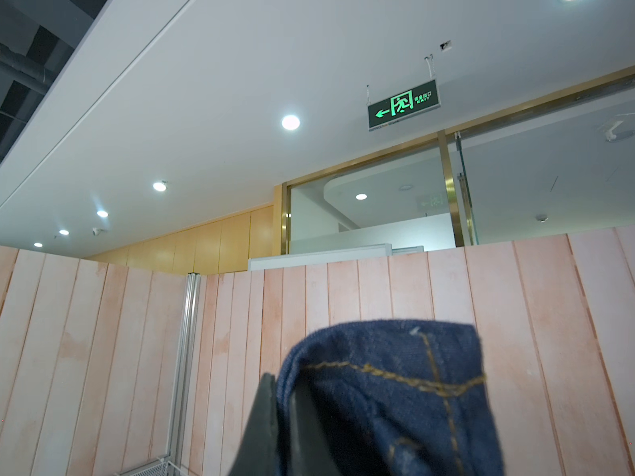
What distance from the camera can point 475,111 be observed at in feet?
6.966

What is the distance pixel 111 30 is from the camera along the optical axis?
128.7 cm

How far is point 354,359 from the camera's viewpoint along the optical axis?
0.103 metres

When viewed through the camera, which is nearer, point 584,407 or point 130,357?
point 584,407

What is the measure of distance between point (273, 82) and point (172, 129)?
905mm

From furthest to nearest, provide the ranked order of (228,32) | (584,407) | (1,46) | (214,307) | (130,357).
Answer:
1. (1,46)
2. (228,32)
3. (214,307)
4. (130,357)
5. (584,407)

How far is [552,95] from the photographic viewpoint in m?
2.043

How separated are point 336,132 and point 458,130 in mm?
939

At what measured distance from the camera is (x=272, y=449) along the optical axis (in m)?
0.063

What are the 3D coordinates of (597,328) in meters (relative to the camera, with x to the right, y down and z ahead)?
(0.400, 0.122, 0.462)

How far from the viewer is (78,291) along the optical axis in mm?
609

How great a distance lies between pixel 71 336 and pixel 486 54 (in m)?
2.228

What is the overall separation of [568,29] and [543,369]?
1.884 meters

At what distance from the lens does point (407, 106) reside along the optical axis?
1570mm

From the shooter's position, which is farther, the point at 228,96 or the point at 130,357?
the point at 228,96

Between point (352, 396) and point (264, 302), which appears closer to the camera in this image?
point (352, 396)

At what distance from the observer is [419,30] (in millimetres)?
1471

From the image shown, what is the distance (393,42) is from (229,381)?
66.93 inches

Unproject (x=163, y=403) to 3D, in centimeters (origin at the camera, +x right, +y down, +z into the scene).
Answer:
(-46.5, 46.6, 75.8)

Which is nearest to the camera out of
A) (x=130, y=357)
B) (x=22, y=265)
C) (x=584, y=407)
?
(x=584, y=407)

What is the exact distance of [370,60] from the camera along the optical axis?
1.597 meters

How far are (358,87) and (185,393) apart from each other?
1.802m

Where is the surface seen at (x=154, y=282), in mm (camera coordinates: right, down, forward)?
(-516, 131, 782)
